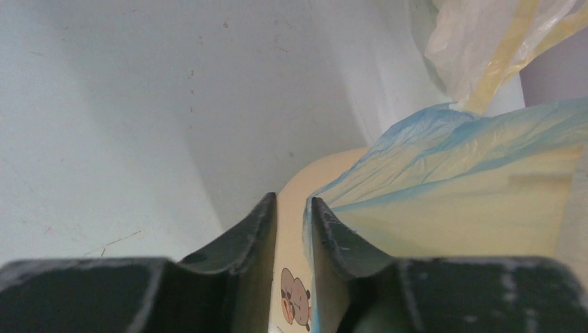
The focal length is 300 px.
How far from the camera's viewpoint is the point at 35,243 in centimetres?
19.8

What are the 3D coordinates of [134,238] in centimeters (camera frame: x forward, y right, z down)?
(22.9, -12.4, 5.5)

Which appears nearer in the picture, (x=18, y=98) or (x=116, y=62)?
(x=18, y=98)

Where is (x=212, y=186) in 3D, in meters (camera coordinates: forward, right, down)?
(0.261, -0.073, 0.016)

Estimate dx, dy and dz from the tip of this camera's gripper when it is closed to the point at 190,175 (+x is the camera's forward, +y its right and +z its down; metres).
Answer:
(0.102, -0.087, -0.011)

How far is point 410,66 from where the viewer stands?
1.330 feet

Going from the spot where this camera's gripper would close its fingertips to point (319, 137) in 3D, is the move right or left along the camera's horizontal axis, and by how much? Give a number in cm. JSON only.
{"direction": "right", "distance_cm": 2.7}

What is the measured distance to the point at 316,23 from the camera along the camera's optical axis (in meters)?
0.323

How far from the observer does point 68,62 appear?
0.209 metres

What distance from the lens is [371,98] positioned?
365 millimetres

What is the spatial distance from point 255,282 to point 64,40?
237 mm

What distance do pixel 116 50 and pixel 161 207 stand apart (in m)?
0.125

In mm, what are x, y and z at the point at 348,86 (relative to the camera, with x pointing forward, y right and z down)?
(346, 61, -94)

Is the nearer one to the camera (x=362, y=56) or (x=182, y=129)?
(x=182, y=129)

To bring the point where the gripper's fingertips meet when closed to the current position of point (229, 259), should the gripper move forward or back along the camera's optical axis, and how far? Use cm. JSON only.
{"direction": "back", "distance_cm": 7.6}

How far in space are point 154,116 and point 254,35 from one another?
0.121 metres

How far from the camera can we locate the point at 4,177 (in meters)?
0.191

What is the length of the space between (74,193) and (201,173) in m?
0.090

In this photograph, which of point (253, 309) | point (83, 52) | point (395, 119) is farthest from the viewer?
point (395, 119)

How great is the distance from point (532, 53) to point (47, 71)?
69.9 cm

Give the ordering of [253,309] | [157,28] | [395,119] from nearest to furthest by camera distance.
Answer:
[253,309] → [157,28] → [395,119]

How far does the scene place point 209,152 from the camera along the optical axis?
0.853 ft

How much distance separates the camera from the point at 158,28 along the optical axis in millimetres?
240

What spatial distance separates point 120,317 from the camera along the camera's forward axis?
3.0cm

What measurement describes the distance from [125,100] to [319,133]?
0.184 metres

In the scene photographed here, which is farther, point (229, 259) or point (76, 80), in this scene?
point (76, 80)

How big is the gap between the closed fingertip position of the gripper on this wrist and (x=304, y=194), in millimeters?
149
